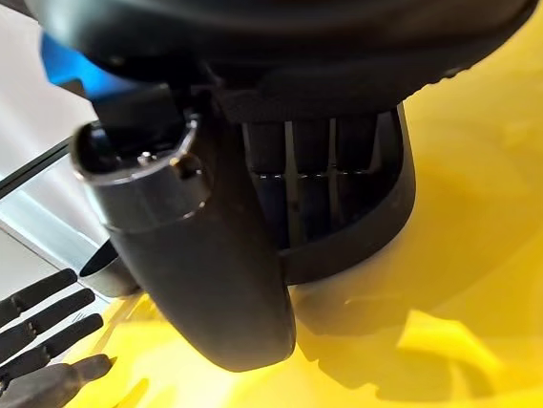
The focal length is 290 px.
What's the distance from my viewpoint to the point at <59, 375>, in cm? Maybe 14.6 centimeters.
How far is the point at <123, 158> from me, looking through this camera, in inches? Estimated at 2.2 inches.
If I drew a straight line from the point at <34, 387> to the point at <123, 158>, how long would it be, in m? 0.156 meters or so.
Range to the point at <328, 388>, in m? Roughly 0.095 meters.
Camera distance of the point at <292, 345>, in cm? It's roughly 7.8 centimeters from the lens.
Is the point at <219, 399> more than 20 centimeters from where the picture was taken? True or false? false
